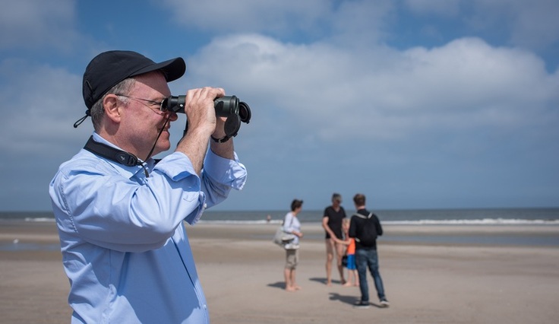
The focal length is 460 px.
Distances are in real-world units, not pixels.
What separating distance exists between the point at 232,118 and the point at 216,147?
1.00ft

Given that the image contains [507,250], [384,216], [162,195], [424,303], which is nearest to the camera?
[162,195]

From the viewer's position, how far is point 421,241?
21.6 meters

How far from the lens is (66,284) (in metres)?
9.59

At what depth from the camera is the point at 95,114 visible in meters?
1.68

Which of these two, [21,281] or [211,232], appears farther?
[211,232]

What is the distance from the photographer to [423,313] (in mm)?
7242

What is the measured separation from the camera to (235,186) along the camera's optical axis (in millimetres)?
2061

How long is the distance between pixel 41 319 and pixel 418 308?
19.3 ft

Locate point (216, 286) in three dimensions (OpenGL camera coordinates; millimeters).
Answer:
(-1324, -2592, -9516)

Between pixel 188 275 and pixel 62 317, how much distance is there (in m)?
6.28

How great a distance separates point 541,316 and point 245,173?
6866mm

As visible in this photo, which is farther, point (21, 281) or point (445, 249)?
point (445, 249)

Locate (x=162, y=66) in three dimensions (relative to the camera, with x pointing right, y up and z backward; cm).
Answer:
(-42, 34, -164)

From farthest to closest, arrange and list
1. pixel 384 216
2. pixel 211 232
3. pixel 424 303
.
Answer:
pixel 384 216 → pixel 211 232 → pixel 424 303

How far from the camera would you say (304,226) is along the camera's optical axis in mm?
36812

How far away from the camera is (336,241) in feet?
29.9

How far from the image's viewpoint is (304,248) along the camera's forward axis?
727 inches

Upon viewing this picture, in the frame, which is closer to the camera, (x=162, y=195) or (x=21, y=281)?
(x=162, y=195)

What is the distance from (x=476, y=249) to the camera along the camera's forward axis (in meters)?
17.2

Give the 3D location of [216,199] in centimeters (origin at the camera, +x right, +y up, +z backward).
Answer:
(-29, -17, -210)

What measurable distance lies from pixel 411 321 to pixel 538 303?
8.69 ft

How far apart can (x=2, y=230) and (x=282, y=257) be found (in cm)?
2637
